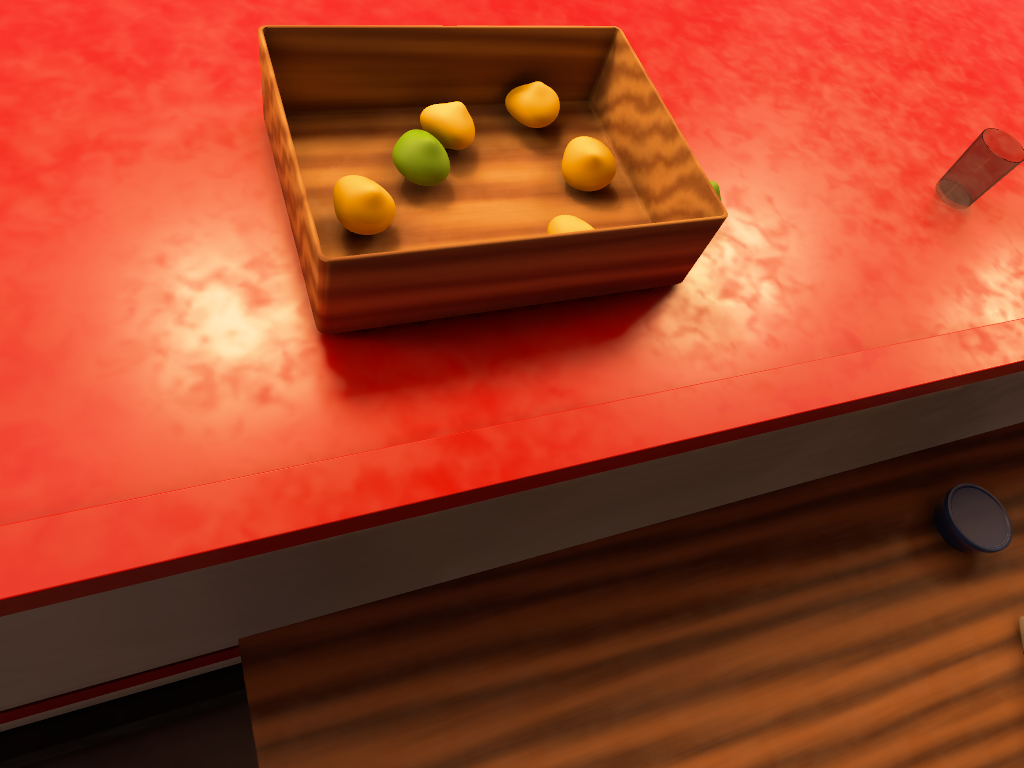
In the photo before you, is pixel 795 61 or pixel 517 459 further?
pixel 795 61

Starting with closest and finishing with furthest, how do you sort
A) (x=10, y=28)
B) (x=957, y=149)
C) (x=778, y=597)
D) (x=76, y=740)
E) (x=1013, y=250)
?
1. (x=10, y=28)
2. (x=778, y=597)
3. (x=1013, y=250)
4. (x=957, y=149)
5. (x=76, y=740)

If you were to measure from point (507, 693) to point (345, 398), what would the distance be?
0.42 metres

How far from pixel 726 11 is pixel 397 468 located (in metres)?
1.01

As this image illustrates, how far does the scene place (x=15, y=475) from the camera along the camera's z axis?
0.61 metres

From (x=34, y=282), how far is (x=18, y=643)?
52.5cm

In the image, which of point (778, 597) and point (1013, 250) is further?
point (1013, 250)

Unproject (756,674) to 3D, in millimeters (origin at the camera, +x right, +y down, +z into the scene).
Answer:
(317, 376, 956)

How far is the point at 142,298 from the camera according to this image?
0.72 m

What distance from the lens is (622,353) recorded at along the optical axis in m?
0.82

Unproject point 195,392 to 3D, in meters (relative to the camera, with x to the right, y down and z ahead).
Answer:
(-0.293, 0.008, 0.684)

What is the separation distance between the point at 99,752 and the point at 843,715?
4.497ft

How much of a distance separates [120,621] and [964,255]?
50.55 inches

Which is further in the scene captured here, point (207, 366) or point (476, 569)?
point (476, 569)

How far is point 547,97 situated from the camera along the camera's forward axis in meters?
0.92

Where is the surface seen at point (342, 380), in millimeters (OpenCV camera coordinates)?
(-167, -3, 726)

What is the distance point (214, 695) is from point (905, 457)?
1.33 metres

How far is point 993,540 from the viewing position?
1099 millimetres

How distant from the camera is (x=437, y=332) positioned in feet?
2.56

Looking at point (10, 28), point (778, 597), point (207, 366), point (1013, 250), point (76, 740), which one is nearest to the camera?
point (207, 366)

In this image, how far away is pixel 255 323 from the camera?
0.73 m

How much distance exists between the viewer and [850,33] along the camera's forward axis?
1.30 m

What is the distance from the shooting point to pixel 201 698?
1427 millimetres
